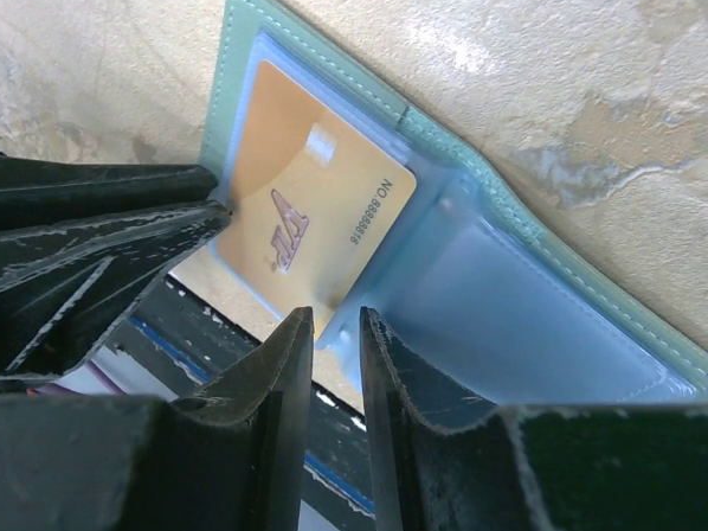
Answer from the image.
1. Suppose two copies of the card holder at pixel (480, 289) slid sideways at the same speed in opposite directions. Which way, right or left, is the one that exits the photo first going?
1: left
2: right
2
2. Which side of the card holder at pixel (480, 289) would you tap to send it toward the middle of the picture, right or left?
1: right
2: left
1
